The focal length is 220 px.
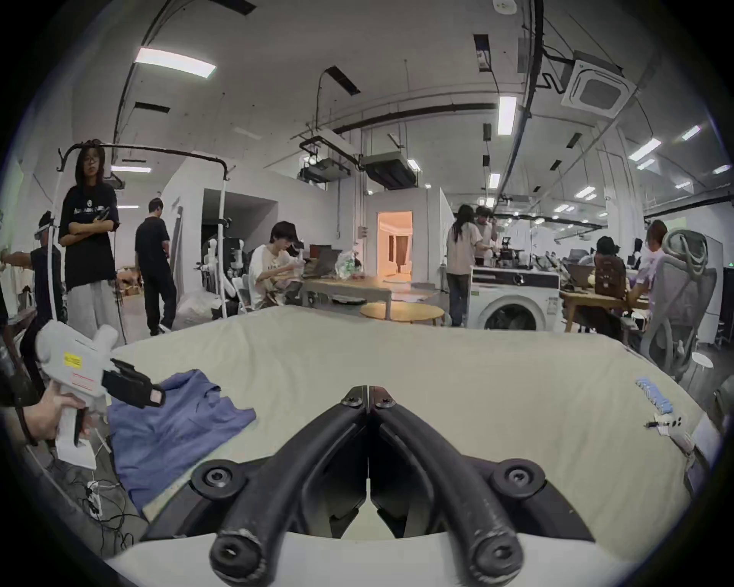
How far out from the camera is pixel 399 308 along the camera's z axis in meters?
2.00

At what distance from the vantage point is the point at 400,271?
6.58 meters

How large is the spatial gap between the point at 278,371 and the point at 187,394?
0.834ft

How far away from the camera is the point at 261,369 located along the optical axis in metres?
0.54

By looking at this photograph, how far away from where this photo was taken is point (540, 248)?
226.81 inches

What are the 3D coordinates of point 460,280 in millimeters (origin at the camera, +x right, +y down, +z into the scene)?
(1049, -147, 2290)

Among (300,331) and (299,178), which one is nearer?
(300,331)

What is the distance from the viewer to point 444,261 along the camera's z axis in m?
6.09

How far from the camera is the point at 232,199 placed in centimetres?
395.2

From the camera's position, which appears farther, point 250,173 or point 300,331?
point 250,173

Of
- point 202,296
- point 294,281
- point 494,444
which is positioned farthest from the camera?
point 202,296

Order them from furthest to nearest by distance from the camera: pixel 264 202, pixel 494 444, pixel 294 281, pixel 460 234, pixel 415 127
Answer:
pixel 415 127, pixel 264 202, pixel 460 234, pixel 294 281, pixel 494 444

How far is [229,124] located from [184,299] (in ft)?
18.77

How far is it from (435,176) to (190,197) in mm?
7491

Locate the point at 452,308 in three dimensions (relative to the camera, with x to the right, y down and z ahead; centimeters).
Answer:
(100.6, 17.4, 242.6)

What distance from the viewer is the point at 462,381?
50.0 cm

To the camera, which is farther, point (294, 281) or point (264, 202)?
point (264, 202)

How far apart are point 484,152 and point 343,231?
18.586 feet

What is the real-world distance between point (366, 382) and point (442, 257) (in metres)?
6.12

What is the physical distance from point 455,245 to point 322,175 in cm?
489.0

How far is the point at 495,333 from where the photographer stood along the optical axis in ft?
2.89

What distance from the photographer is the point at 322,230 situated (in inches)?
235.44

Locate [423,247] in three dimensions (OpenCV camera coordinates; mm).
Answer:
(1638, -1345, 6023)
